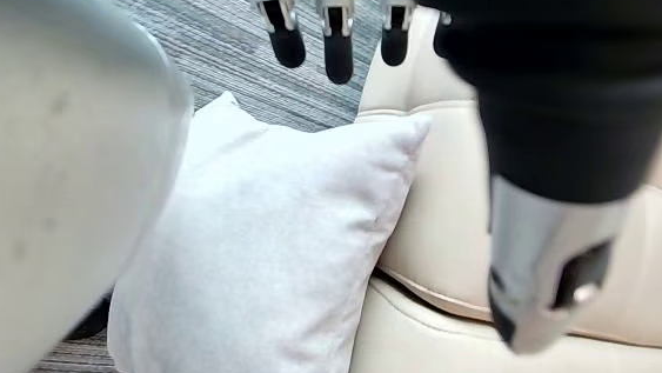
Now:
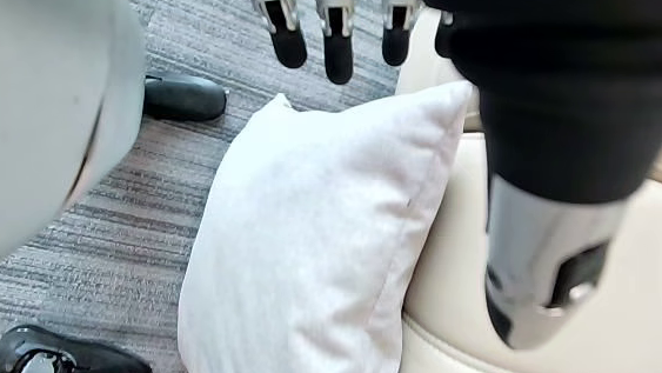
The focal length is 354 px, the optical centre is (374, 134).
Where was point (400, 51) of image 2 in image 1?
on the gripper
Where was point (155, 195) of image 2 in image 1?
hidden
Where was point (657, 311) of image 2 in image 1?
out of view
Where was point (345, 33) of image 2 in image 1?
on the gripper
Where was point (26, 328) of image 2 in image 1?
out of view
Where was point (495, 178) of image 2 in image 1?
on the gripper
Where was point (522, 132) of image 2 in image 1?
on the gripper
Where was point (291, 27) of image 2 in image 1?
on the gripper
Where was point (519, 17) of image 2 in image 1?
on the gripper
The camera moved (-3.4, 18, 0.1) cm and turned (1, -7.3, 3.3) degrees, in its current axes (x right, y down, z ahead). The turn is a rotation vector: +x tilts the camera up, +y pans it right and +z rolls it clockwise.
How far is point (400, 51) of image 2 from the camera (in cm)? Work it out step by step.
Same point in image 1: it moves with the camera, so can't triangulate
Depth ≈ 17.4 cm
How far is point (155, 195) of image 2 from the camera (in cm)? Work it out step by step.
Same point in image 1: hidden, so can't triangulate
Depth ≈ 51.2 cm
